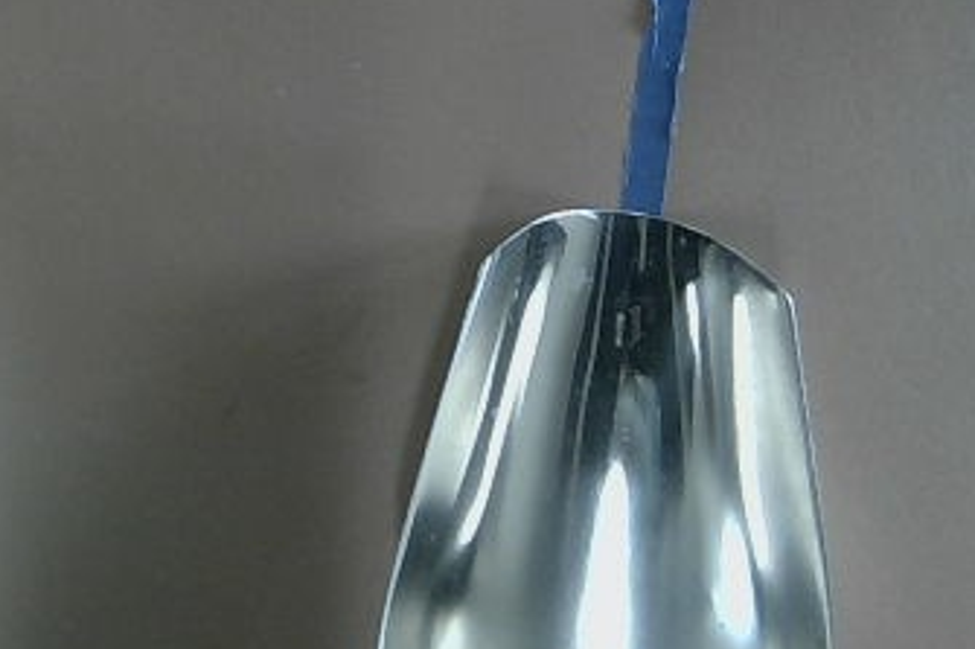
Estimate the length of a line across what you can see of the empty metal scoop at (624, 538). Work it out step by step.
True size ~ 9.4 cm
Edges: (403, 538), (822, 538)
Apparent size = 822 - 403 = 419 px
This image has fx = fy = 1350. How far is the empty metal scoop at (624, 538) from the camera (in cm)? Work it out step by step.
Depth = focal length * true size / apparent size = 1350 * 9.4 / 419 = 30.3 cm
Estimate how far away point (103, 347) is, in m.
0.336
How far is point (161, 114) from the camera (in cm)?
33.1
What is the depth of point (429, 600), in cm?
30.0
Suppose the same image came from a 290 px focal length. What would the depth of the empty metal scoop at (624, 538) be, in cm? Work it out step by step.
Depth = focal length * true size / apparent size = 290 * 9.4 / 419 = 6.5 cm
